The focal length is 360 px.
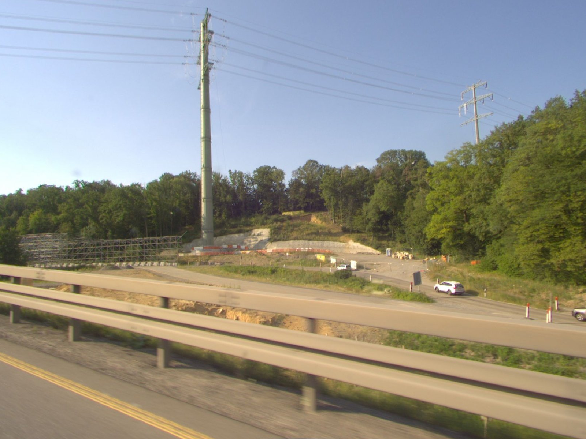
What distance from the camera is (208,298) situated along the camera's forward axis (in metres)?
42.3

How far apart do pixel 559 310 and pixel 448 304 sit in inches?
425

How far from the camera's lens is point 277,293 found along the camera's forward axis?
51.3 m

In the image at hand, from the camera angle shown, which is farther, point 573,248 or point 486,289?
point 486,289

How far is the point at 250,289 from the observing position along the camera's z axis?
55611 millimetres

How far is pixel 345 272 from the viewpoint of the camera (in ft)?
225

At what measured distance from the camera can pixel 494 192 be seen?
6152 cm

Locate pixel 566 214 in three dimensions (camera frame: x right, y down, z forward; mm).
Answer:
(33532, -608, 43600)

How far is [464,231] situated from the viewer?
251ft

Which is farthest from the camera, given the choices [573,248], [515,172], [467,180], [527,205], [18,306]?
[467,180]

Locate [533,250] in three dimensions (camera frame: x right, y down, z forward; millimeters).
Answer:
(28417, 3497, 42001)

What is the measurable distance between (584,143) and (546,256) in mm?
15332

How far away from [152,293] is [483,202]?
58502 mm

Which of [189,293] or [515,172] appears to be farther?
[515,172]

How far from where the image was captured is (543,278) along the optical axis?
157 ft

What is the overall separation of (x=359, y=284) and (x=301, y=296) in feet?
51.1

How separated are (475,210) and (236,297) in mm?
48158

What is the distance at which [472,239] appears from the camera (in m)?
76.2

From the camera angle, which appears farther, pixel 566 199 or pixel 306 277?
pixel 306 277

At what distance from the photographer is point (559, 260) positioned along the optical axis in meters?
39.1

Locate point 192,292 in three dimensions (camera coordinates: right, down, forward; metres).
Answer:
(-13.08, 9.13, 46.91)

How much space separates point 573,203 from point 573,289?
10.9m

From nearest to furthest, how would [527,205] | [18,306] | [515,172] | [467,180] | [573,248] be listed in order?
[18,306], [573,248], [527,205], [515,172], [467,180]
